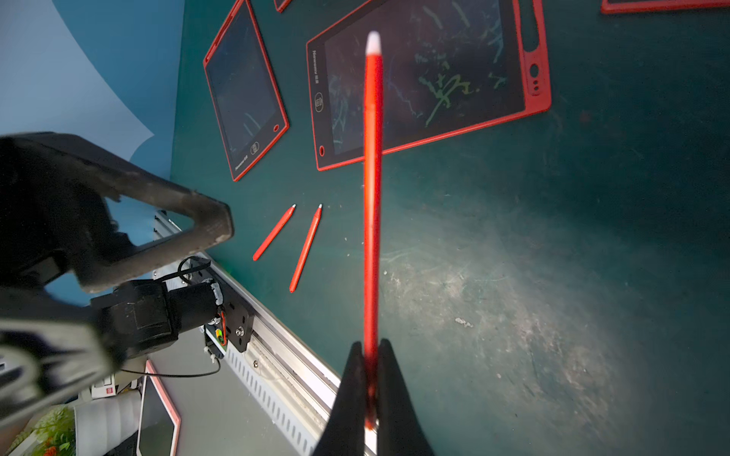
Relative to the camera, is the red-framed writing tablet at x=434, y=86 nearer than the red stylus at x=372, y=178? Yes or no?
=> no
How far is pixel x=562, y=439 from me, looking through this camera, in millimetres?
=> Roughly 177mm.
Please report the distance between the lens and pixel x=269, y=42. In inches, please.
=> About 13.6in from the camera.
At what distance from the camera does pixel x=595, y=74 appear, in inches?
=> Approximately 6.4in.
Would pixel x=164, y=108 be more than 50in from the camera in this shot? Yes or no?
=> no
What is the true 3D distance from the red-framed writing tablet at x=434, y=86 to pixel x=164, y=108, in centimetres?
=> Just about 58.2cm.
